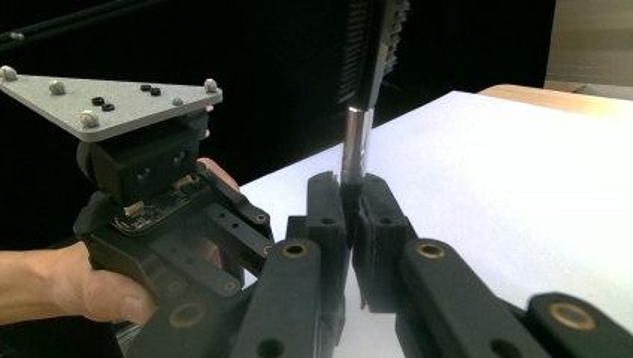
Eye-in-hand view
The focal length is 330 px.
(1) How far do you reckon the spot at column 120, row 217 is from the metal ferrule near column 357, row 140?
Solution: 125 mm
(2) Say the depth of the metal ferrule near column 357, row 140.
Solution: 85 mm
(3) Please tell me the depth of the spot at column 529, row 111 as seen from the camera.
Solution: 438 mm
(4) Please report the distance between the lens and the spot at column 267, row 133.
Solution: 1120 mm
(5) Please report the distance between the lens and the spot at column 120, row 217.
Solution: 151 mm
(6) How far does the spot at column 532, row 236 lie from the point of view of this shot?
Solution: 265 mm
